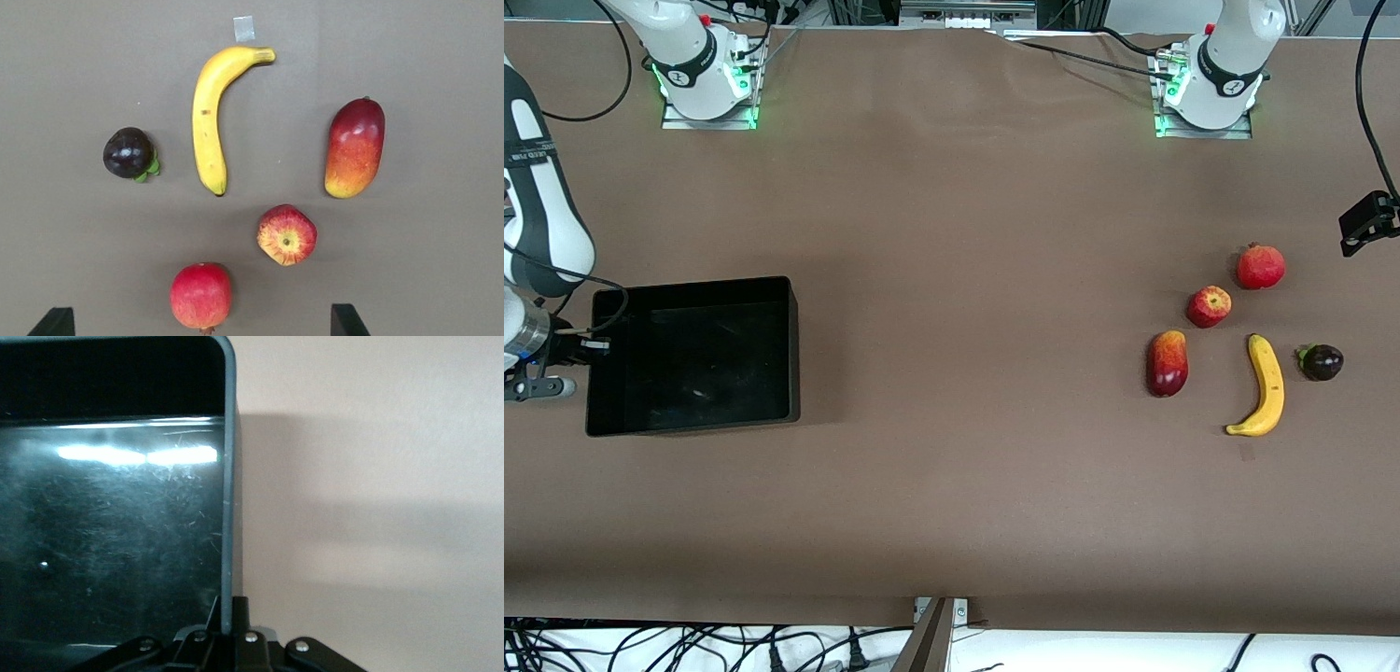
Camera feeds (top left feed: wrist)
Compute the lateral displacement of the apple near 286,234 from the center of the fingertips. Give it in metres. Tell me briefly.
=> 0.071 meters to the right or so.
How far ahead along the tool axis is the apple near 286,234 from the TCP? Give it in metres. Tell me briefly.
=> Estimated 0.334 meters.
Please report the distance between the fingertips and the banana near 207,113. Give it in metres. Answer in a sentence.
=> I estimate 0.371 meters.
